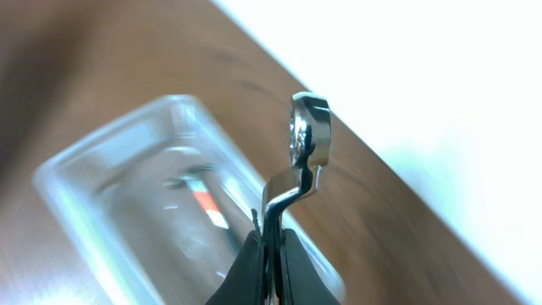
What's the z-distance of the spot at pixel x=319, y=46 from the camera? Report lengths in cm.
It's about 44.3 cm away.
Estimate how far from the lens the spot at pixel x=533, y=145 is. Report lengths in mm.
The depth is 300 mm.
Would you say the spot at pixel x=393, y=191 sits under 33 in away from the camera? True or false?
True
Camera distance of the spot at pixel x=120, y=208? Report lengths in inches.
Around 15.2 in.
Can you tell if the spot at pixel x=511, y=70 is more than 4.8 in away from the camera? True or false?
True
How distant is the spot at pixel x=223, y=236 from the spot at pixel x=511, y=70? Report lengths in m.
Looks like 0.387 m.
